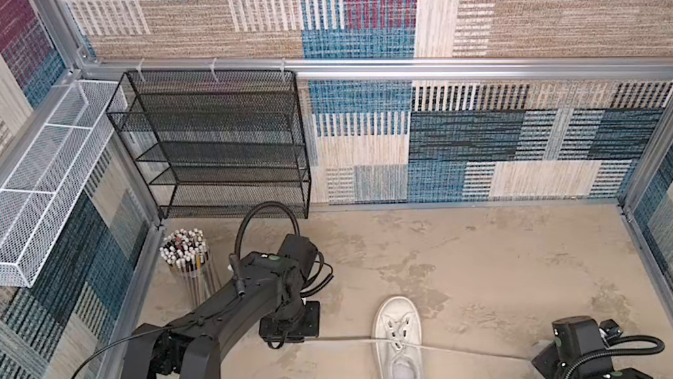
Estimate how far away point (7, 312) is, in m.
0.770
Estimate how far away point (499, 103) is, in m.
1.057
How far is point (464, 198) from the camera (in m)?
1.260
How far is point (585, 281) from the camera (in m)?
1.087
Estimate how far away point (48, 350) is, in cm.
86.3
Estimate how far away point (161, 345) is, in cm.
52.8
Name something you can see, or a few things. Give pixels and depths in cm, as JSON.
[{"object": "white canvas sneaker", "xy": [399, 344], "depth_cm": 91.0}, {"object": "black wire mesh shelf", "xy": [214, 141], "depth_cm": 111.4}, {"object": "white wire mesh basket", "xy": [19, 223], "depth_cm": 74.1}]
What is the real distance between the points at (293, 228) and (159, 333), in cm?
40.1
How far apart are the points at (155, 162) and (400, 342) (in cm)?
70.9
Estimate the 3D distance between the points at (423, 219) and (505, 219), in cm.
19.8
